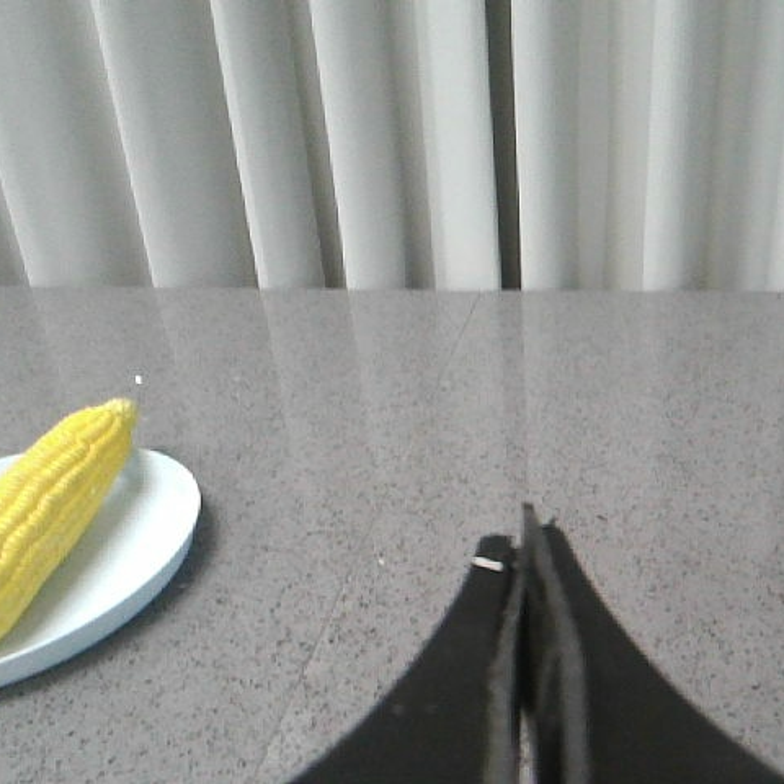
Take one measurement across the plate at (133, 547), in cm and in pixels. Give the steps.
Physical size ≈ 13.2 cm
Edge pixels: (39, 672), (186, 468)
Size in the image = √((186 − 39)² + (672 − 468)²) = 251 px
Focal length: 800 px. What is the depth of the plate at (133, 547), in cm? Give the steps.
Depth = focal length × physical size ÷ size in the image = 800 × 13.2 ÷ 251 = 42.1 cm
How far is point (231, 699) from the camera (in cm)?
33.2
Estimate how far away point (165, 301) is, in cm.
77.6
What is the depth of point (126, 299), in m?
0.79
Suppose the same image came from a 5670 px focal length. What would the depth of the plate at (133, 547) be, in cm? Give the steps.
Depth = focal length × physical size ÷ size in the image = 5670 × 13.2 ÷ 251 = 298.2 cm
